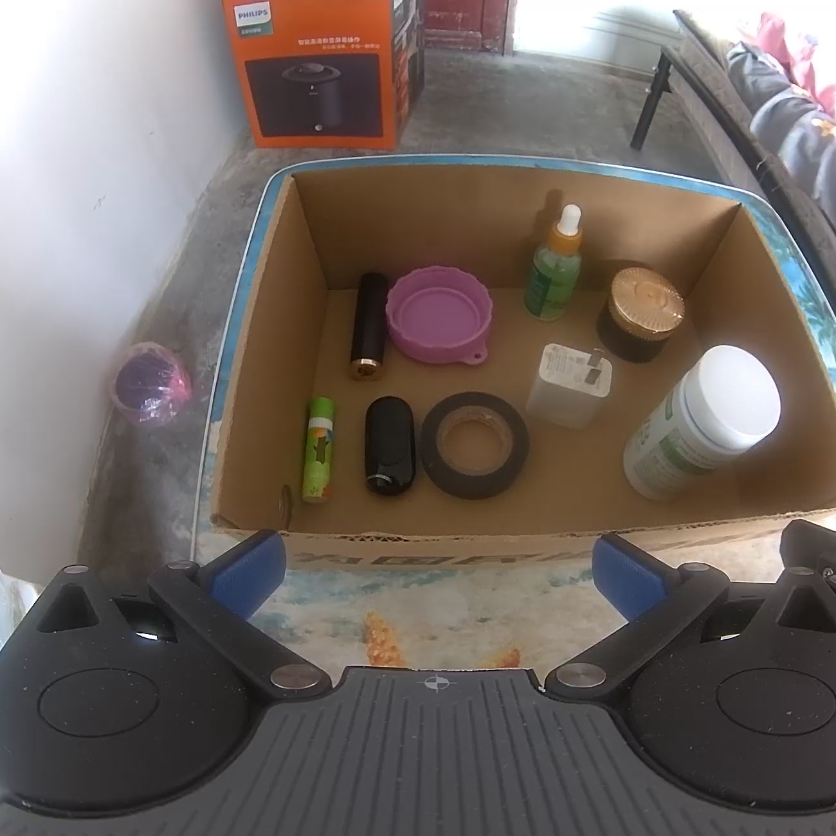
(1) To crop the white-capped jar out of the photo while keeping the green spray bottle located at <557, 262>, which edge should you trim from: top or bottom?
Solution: bottom
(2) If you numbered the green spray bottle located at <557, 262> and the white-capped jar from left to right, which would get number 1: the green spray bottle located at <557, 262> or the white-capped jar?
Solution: the green spray bottle
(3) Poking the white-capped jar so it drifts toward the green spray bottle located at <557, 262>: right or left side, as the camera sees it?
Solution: right
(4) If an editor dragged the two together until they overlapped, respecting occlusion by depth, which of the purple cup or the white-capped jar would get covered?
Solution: the purple cup
